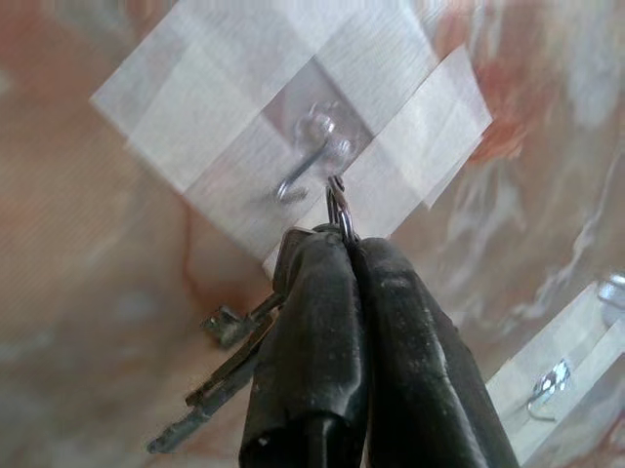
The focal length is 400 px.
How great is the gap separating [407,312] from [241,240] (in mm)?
68

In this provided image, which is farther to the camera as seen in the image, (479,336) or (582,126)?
(479,336)

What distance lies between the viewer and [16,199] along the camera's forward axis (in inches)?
3.72

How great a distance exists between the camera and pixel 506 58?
0.132 m

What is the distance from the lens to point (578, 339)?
211 millimetres

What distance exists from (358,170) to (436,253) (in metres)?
0.049

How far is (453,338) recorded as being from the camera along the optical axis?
62 millimetres

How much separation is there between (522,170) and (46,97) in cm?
15.5

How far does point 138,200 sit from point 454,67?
104 millimetres

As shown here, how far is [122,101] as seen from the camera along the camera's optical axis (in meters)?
0.096

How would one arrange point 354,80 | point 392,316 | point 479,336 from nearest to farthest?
point 392,316 → point 354,80 → point 479,336

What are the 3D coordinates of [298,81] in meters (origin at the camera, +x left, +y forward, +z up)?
(0.004, 0.109, 0.042)

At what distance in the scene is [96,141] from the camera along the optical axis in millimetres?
96

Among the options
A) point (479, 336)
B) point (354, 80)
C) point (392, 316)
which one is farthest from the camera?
point (479, 336)

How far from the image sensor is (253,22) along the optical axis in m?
0.100

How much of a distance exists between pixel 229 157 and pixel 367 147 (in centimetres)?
4.3

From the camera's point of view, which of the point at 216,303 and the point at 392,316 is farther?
the point at 216,303

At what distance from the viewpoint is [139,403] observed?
126mm

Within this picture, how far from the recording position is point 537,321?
191mm

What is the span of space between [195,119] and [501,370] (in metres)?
0.182

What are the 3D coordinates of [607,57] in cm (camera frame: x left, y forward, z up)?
(-11.1, 14.8, 6.6)

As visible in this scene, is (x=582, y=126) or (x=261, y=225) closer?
(x=261, y=225)

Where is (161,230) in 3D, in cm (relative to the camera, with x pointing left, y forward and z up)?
(4.2, 11.0, 0.0)
